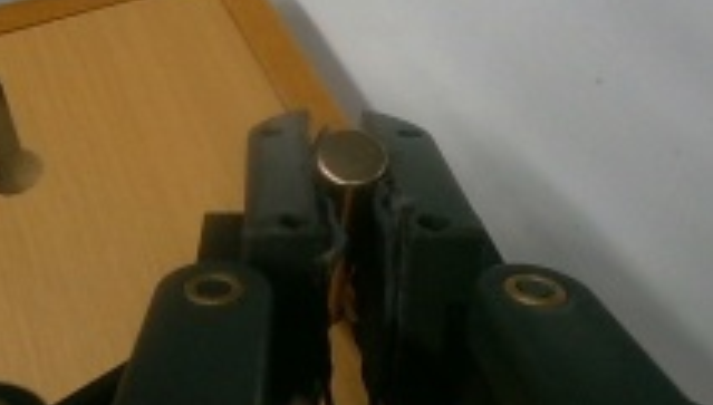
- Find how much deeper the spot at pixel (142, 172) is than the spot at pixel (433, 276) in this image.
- 42mm
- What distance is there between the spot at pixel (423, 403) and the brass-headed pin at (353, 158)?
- 27mm
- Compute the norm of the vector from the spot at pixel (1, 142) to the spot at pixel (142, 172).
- 25mm
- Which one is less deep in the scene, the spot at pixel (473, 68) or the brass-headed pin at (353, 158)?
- The brass-headed pin at (353, 158)
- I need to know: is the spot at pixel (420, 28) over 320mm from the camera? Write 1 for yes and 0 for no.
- 0
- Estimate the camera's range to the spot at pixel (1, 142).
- 116mm
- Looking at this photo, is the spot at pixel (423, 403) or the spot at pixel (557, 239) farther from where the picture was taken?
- The spot at pixel (557, 239)
